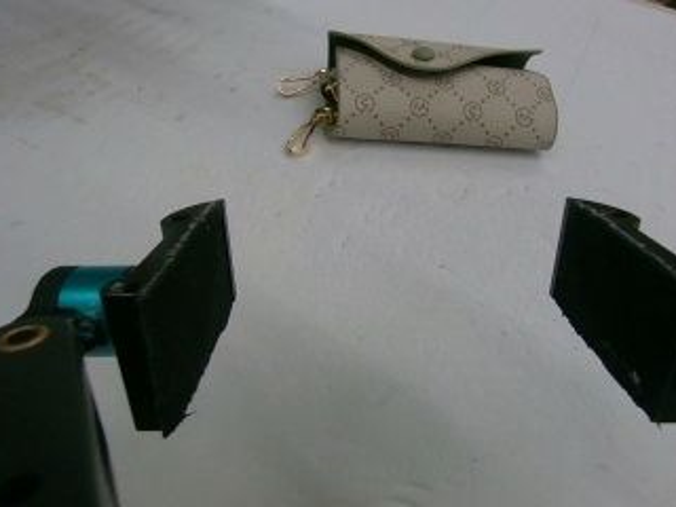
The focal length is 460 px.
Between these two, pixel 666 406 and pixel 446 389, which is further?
pixel 446 389

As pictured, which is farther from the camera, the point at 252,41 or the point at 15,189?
the point at 252,41

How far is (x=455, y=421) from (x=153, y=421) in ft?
0.300

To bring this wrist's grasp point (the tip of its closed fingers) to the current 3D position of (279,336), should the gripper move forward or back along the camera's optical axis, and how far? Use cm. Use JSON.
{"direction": "forward", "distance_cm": 3.7}

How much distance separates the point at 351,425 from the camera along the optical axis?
0.436ft

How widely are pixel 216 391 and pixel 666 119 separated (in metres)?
0.267

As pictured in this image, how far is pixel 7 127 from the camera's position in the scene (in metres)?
0.199

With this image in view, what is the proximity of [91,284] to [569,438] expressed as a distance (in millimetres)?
133

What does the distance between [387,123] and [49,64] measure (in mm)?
171

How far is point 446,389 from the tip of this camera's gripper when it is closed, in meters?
0.050

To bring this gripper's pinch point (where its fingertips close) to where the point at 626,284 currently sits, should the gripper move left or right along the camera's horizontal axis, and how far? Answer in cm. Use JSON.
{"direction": "right", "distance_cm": 4.0}

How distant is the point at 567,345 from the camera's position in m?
0.153

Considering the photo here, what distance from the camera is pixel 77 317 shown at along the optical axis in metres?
0.080

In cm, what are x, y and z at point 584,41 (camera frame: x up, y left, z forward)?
(13.9, -16.1, 29.2)

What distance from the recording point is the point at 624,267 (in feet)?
0.271

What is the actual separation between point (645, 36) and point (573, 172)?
17.7 centimetres

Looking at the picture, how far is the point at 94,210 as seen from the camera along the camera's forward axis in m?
0.176

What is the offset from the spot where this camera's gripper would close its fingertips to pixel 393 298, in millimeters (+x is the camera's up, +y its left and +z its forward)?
(-10, -6, 48)

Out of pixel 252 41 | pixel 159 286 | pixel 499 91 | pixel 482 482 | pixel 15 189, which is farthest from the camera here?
pixel 252 41

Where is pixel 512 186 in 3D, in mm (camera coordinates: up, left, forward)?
(29, -77, 200)

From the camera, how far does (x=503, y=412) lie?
5.39 inches

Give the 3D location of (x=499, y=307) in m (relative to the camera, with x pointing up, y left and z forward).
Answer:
(-0.019, -0.057, 0.160)

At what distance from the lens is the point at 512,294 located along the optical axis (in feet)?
0.539

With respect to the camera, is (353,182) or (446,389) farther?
(353,182)

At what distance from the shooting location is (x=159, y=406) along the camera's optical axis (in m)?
0.074

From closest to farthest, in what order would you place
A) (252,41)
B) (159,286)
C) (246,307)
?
(159,286) → (246,307) → (252,41)

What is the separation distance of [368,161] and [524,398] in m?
0.116
